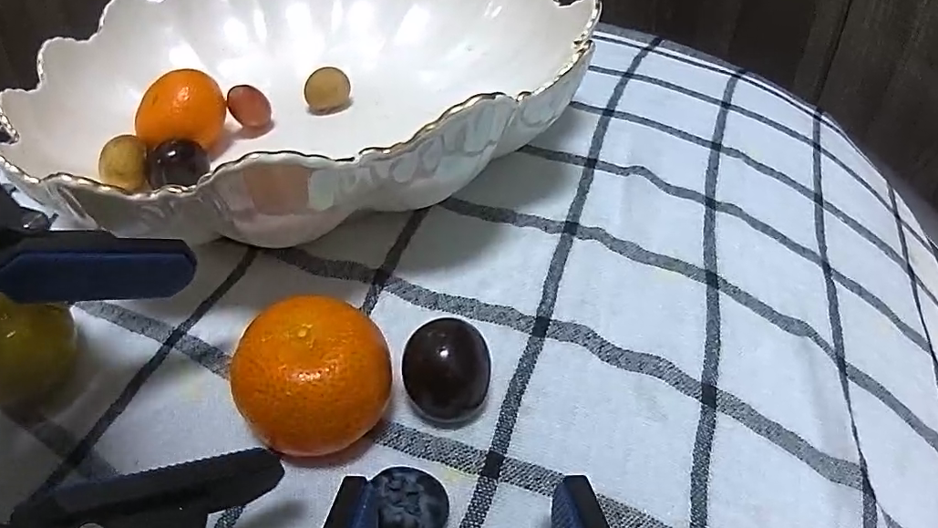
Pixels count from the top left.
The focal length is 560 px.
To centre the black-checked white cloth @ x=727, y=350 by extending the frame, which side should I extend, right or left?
right
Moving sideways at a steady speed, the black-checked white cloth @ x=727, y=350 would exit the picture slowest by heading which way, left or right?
left
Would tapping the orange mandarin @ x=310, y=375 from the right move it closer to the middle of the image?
no
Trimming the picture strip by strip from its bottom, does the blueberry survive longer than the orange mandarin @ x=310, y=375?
no
